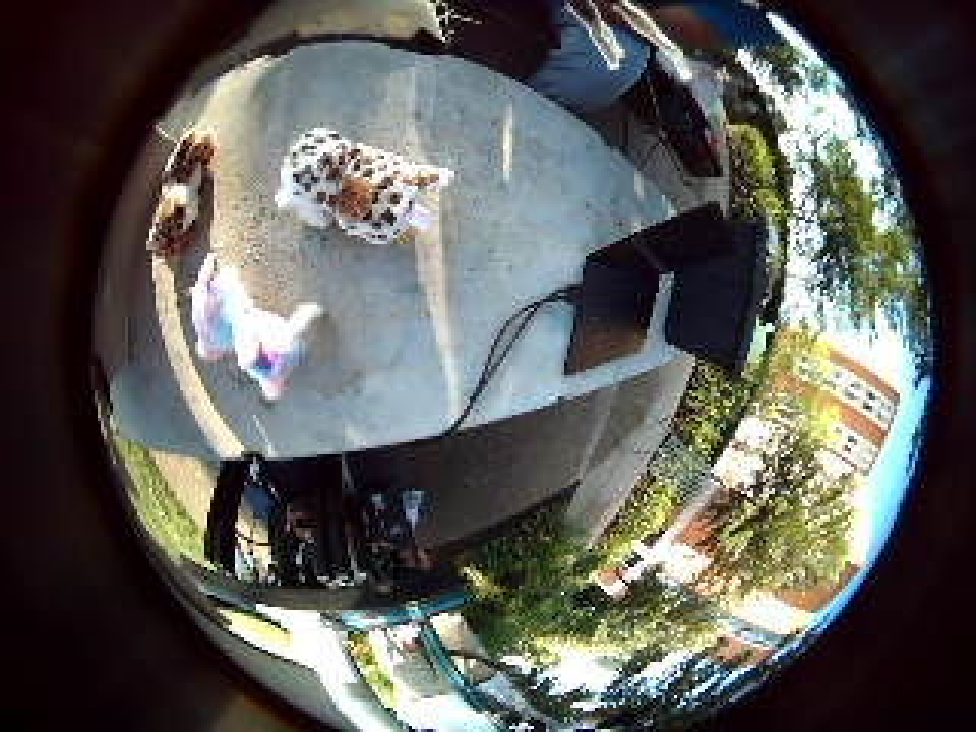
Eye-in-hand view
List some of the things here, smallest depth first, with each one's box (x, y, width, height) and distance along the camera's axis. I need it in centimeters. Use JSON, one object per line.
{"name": "spotted plush toy", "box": [274, 128, 180, 116], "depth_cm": 13.3}
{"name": "black laptop", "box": [564, 204, 168, 171], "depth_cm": 48.4}
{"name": "green bush", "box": [601, 473, 79, 91], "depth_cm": 344.9}

